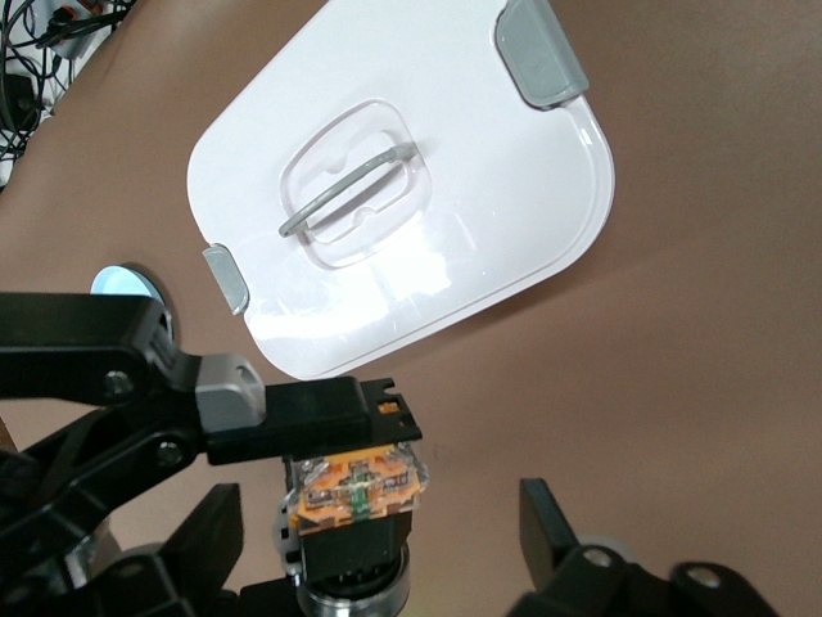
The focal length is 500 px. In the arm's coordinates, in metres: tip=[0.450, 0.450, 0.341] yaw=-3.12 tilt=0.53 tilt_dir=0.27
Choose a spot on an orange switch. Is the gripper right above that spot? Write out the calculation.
Orange switch: pixel (357, 485)
Spot straight below the gripper: (381, 491)
Gap right in the picture ~ -0.003 m
Gap up in the picture ~ 0.007 m
Picture right, in the arm's axes = (cos(yaw), sin(yaw)) = (cos(-3.12), sin(-3.12)) = (-1.000, -0.022)
Picture up, in the arm's axes = (-sin(yaw), cos(yaw)) = (0.022, -1.000)
Move = gap right * picture right + gap up * picture up = -0.003 * (-1.000, -0.022) + 0.007 * (0.022, -1.000) = (0.003, -0.007) m
Target = tip + move = (0.450, 0.450) + (0.003, -0.007) = (0.453, 0.443) m
Length of the move = sqrt(0.003**2 + (-0.007)**2) = 0.008 m
Lined up (within 0.02 m)? 0.008 < 0.02, so yes
